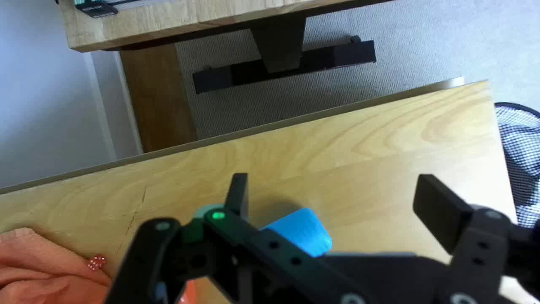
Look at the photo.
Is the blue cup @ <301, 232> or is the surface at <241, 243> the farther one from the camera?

the blue cup @ <301, 232>

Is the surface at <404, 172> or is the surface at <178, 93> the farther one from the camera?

the surface at <178, 93>

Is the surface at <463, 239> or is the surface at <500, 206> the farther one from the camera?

the surface at <500, 206>

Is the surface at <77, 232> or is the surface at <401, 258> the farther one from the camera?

the surface at <77, 232>

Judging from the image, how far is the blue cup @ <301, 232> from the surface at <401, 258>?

about 10.3 in

